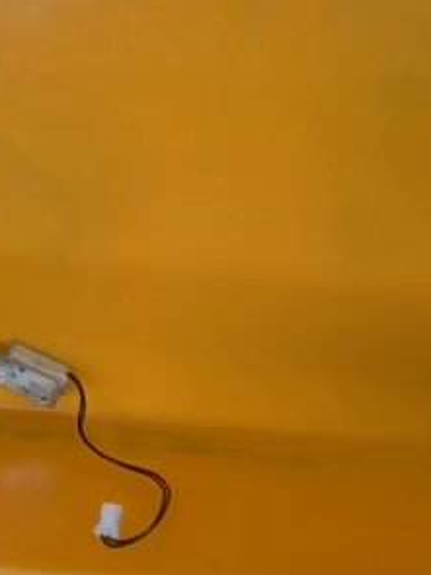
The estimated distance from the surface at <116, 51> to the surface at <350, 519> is 149 mm.
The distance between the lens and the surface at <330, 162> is 219 mm.
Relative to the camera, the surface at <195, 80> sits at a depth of 211 mm.
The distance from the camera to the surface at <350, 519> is 225 mm.
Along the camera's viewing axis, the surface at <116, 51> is 208 mm out.
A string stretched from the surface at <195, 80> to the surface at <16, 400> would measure 116 mm.
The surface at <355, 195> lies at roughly 223 mm from the camera.
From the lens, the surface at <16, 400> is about 249 mm away.
